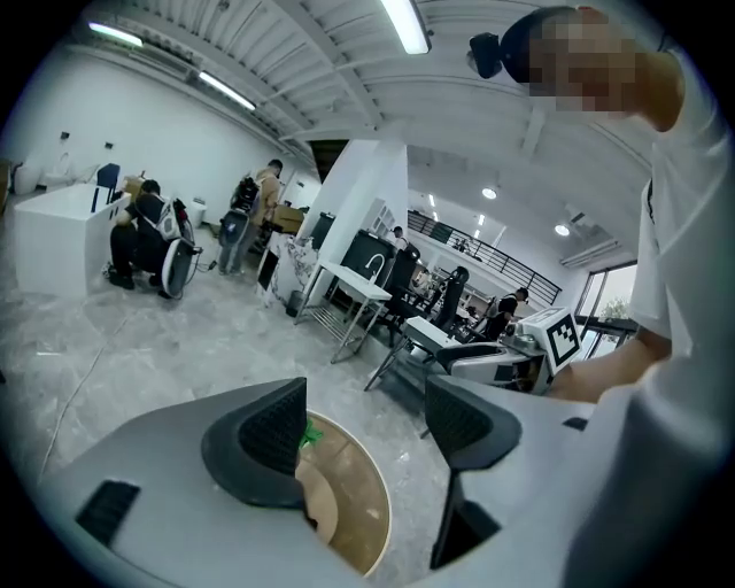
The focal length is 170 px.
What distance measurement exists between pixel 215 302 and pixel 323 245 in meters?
1.372

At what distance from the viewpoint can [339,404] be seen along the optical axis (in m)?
1.193

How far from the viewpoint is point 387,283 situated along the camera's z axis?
2.141 m

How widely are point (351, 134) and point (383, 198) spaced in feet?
4.558

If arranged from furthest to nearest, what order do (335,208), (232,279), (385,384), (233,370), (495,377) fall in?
(335,208), (232,279), (385,384), (233,370), (495,377)

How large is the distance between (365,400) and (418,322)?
0.822 metres

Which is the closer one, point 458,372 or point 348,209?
point 458,372

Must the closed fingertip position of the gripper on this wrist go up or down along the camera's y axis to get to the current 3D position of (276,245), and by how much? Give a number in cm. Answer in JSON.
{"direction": "up", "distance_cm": 61.8}

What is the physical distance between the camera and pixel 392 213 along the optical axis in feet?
13.058

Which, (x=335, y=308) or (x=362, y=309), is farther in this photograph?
(x=335, y=308)

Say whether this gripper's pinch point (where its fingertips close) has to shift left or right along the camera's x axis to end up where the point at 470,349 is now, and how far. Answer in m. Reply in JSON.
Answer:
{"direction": "right", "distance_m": 0.161}

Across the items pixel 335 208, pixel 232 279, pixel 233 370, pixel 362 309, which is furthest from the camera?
pixel 335 208

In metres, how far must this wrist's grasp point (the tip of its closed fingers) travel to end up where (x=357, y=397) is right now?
1.493

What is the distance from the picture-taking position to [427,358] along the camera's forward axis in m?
1.811

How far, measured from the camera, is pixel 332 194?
97.39 inches

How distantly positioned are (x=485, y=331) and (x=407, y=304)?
1.618m

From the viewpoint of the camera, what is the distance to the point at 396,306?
2.109 meters

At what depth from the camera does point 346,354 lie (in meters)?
1.889

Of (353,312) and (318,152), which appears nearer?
(353,312)

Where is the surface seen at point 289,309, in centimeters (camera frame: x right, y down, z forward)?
(-97.3, 18.9, 204.7)

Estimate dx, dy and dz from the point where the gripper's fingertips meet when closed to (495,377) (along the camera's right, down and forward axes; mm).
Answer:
(148, 49, 66)

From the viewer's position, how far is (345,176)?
7.961 feet

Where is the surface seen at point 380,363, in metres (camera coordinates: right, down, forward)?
(0.135, 0.781, 1.883)

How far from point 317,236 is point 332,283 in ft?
2.608

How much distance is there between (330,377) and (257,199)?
216.0cm

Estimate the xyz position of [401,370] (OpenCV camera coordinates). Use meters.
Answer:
(0.347, 0.811, 1.751)

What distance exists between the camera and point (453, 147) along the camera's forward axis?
156.9 cm
